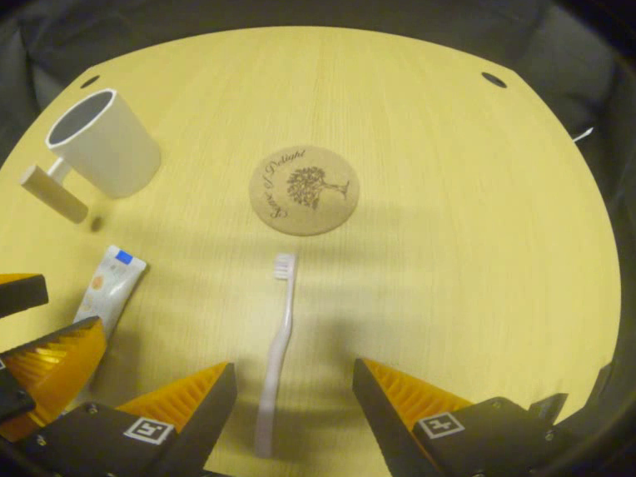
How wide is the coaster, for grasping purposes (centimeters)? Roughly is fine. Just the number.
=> 9
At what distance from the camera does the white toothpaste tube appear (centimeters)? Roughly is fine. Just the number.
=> 19
